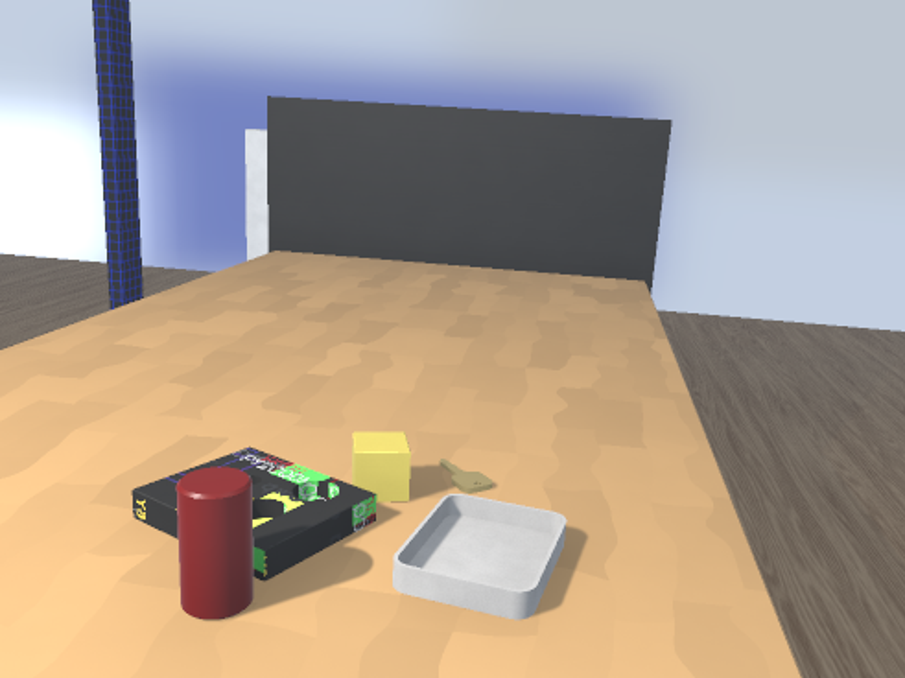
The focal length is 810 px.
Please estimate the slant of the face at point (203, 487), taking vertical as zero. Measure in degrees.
88

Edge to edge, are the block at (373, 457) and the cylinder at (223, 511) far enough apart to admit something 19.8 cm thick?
No.

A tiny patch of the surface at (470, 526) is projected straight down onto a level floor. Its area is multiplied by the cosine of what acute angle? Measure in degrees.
2

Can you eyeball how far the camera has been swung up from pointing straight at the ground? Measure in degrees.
76

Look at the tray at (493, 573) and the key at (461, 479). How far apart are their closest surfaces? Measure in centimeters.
3.0

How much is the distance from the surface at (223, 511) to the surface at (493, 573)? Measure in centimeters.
12.8

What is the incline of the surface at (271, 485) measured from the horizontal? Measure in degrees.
1

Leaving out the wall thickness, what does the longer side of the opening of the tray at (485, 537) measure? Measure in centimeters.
7.7

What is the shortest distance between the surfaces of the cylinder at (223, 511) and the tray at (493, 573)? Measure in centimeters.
6.1

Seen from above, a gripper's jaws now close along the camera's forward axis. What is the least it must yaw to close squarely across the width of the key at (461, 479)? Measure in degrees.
60

